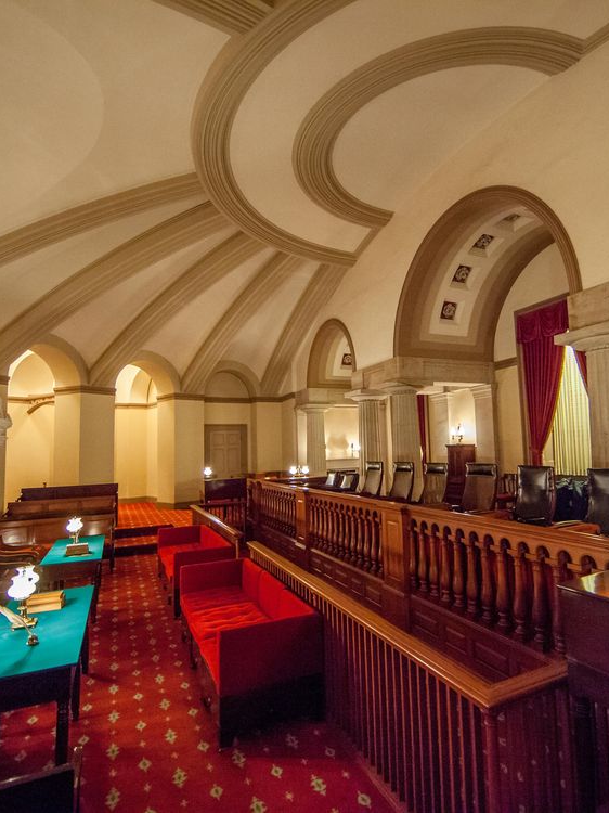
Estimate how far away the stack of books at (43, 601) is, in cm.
343.2
